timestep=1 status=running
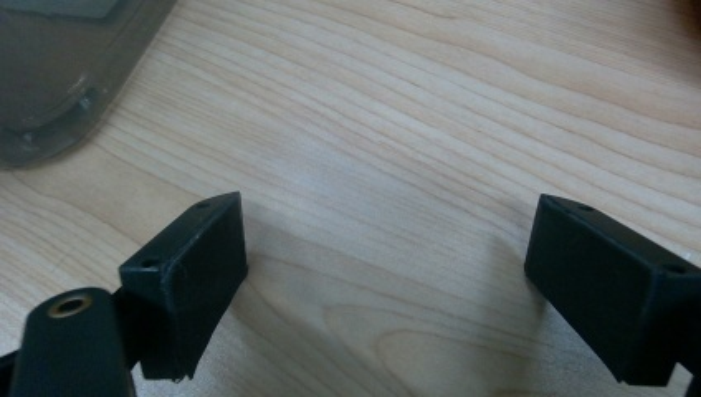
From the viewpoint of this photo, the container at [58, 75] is 14 centimeters away.
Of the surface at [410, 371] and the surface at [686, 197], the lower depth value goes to the surface at [410, 371].
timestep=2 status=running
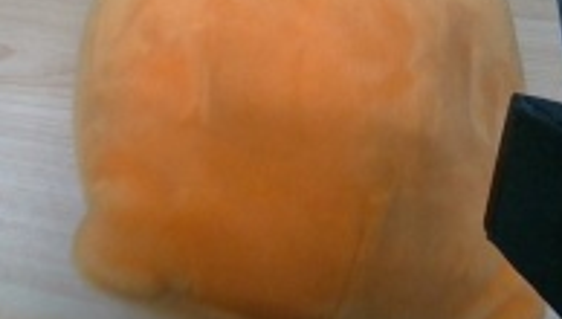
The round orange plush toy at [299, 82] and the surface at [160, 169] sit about 4 centimeters from each other.
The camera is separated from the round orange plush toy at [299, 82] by 13 centimeters.
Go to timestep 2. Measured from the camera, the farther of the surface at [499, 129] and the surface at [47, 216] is the surface at [47, 216].
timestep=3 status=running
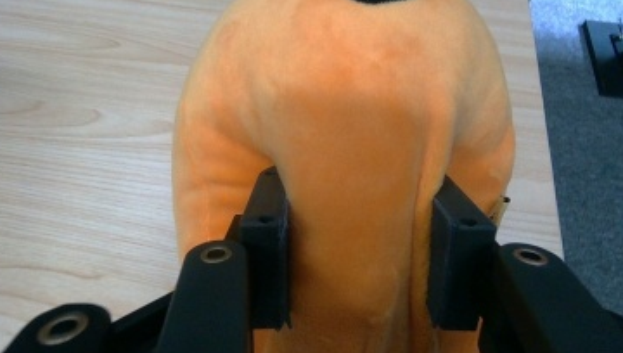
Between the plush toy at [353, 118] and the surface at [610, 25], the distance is 147 centimeters.
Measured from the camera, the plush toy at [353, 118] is 8 centimeters away.
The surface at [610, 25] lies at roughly 114 centimeters from the camera.
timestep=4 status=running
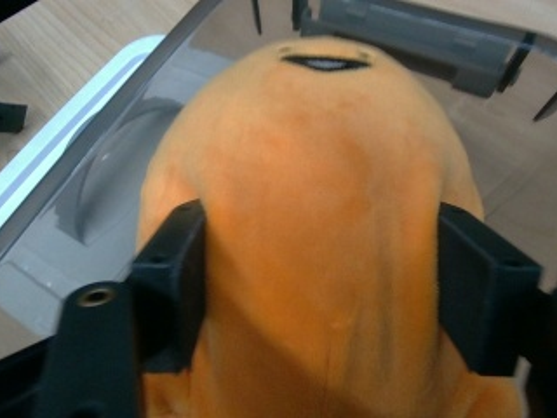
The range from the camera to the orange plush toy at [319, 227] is 10 centimeters.
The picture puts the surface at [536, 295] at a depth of 7 centimeters.
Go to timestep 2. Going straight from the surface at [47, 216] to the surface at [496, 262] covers 14 centimeters.
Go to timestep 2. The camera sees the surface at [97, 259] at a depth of 15 centimeters.
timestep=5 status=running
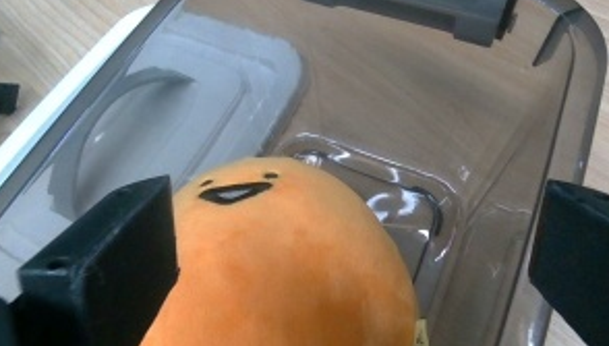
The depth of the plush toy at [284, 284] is 14 centimeters.
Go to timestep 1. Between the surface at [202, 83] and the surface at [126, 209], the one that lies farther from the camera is the surface at [202, 83].
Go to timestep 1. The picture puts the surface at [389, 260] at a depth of 10 centimeters.
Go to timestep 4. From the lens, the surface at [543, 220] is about 24 centimeters away.
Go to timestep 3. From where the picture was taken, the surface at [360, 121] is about 8 centimeters away.
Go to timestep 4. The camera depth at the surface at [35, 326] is 24 centimeters.
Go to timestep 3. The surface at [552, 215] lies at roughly 20 centimeters from the camera.
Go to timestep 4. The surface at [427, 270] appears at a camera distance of 10 centimeters.
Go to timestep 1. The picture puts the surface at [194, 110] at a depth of 13 centimeters.
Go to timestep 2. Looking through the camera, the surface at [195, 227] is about 14 centimeters away.
